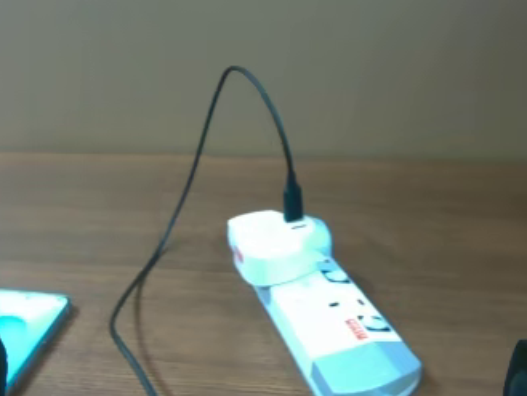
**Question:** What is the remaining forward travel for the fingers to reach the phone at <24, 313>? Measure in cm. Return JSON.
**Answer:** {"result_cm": 22.5}

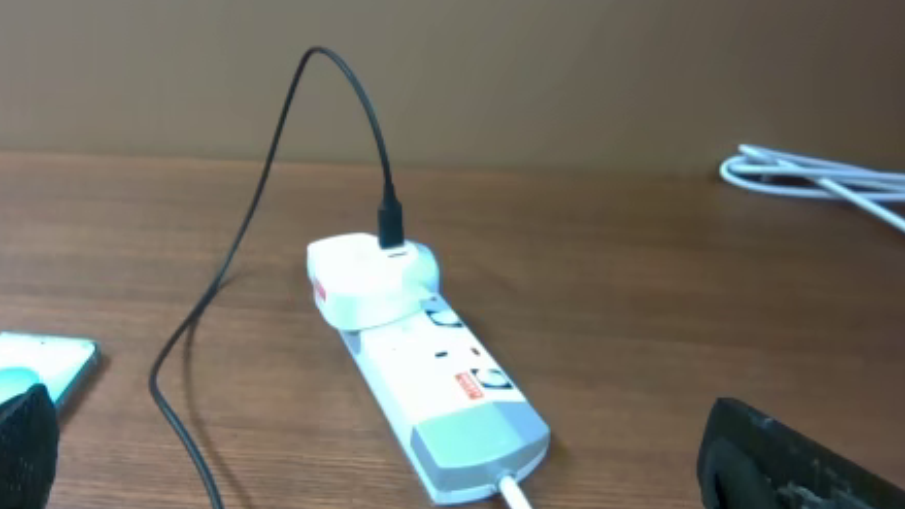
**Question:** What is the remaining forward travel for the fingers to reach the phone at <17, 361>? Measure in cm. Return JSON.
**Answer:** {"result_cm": 21.9}

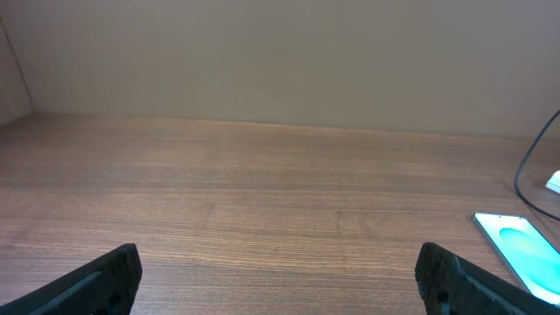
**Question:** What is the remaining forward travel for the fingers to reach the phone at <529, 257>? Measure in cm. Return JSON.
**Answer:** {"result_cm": 17.0}

